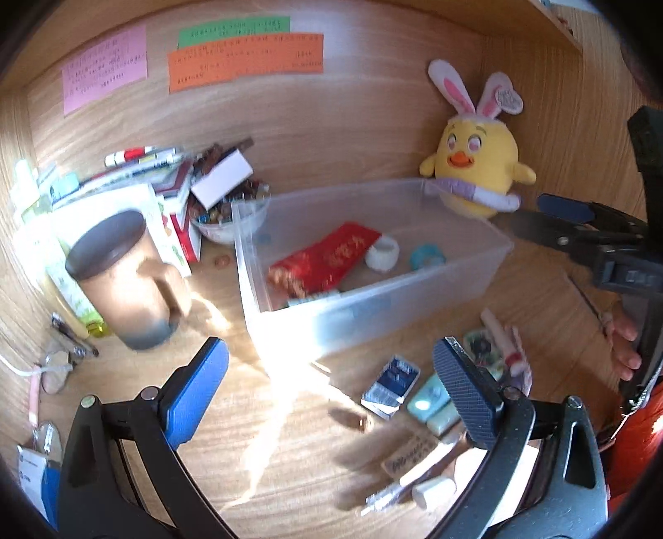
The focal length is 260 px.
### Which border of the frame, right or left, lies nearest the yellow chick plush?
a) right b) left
a

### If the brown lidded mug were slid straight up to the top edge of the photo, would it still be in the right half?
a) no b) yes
a

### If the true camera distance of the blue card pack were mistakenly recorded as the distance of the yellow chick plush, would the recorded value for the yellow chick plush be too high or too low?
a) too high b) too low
b

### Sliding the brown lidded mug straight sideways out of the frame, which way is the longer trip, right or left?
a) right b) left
a

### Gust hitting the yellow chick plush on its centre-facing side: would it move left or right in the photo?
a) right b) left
a

